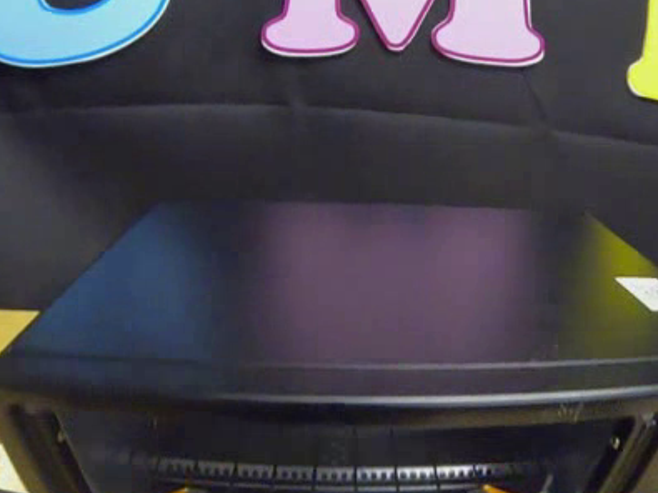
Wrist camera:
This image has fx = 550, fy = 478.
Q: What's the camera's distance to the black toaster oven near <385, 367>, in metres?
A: 0.195
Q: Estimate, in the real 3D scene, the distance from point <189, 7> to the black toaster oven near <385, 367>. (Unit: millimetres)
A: 584
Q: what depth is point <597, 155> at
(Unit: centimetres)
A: 70.5
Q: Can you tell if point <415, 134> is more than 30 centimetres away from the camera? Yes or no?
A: yes
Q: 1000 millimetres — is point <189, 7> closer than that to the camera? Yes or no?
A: yes
